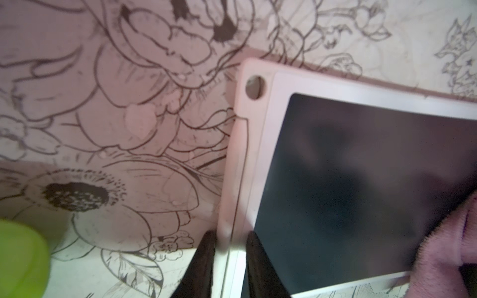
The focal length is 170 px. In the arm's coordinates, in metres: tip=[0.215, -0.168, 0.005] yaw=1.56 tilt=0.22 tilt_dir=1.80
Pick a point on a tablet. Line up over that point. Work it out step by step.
Tablet: at (351, 159)
Where the gripper would land: (230, 240)
Gap right in the image ≈ 0.065 m
Gap up in the image ≈ 0.043 m
Image right, in the arm's axes = (cos(yaw), sin(yaw)) = (cos(1.56), sin(1.56)) = (0.011, 1.000)
Image up, in the arm's axes = (-sin(yaw), cos(yaw)) = (-1.000, 0.011)
Move = gap right · image right + gap up · image up = 0.065 · (0.011, 1.000) + 0.043 · (-1.000, 0.011) = (-0.042, 0.065) m
Goal = tip + move = (0.215, -0.168) + (-0.042, 0.065) = (0.173, -0.103) m
Distance to move = √((-0.042)² + 0.065²) = 0.077 m
Lined up to begin with (within 0.02 m)? 0.077 ≥ 0.02, so no
